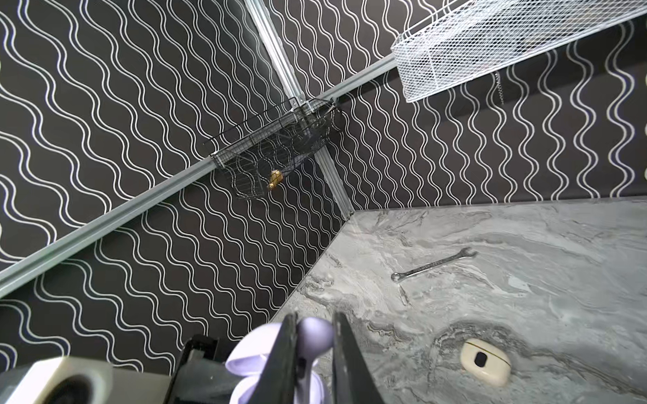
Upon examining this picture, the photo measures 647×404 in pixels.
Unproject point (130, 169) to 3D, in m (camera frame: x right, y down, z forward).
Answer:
(-0.386, -0.060, 0.443)

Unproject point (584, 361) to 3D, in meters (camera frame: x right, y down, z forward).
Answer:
(0.316, 0.180, 0.300)

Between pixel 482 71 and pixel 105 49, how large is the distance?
0.69 meters

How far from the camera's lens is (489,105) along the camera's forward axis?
52.2 centimetres

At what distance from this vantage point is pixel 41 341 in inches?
13.96

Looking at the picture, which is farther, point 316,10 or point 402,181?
point 402,181

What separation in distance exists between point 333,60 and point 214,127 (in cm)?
37.5

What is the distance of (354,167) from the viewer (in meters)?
0.82

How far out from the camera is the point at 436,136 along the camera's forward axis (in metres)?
0.62

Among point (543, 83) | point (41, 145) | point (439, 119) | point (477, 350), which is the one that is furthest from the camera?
point (439, 119)

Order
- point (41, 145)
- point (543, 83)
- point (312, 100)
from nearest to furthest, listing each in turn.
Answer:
1. point (41, 145)
2. point (543, 83)
3. point (312, 100)

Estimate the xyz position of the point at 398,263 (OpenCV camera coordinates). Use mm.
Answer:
(177, 136, 563)

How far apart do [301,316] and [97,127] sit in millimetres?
553

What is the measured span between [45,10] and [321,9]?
55.3 centimetres

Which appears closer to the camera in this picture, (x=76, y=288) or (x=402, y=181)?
(x=76, y=288)

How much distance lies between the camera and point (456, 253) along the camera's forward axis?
1.676 feet

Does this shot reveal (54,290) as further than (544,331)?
Yes

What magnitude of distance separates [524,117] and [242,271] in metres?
0.73

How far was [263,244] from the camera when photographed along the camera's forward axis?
659mm

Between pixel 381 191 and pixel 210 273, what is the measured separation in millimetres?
571

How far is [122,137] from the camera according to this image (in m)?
0.44

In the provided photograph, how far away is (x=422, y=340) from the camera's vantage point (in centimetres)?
39.7

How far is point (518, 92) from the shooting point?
0.48 meters
